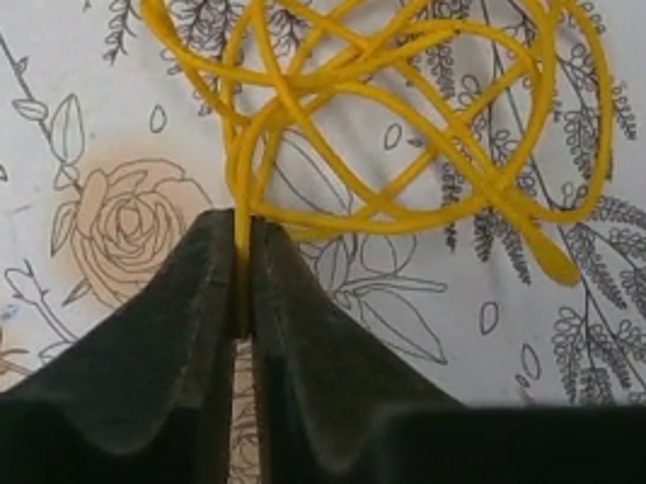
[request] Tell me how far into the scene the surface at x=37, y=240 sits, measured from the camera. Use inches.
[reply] The surface at x=37, y=240 sits about 6.5 in away.
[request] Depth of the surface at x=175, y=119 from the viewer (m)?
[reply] I'd say 0.162 m.
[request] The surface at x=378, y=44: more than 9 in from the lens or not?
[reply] No.
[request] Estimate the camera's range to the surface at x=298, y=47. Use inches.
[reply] 6.3 in.
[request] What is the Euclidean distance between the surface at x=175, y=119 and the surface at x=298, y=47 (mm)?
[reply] It comes to 25 mm.
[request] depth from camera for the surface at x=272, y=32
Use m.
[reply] I'd say 0.160 m.
